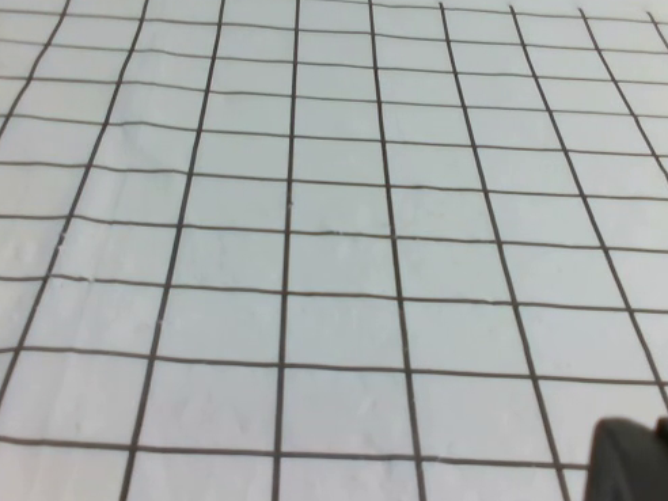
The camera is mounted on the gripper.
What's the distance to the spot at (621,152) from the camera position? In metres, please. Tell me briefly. Somewhere near 0.442 m.
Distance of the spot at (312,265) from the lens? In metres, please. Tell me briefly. 0.354 m from the camera.
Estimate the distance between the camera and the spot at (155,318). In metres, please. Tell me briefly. Looks like 0.323 m.
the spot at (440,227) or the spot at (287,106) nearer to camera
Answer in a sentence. It's the spot at (440,227).
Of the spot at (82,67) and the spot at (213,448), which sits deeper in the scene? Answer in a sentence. I think the spot at (82,67).
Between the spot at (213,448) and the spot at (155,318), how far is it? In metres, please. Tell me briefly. About 0.066 m.
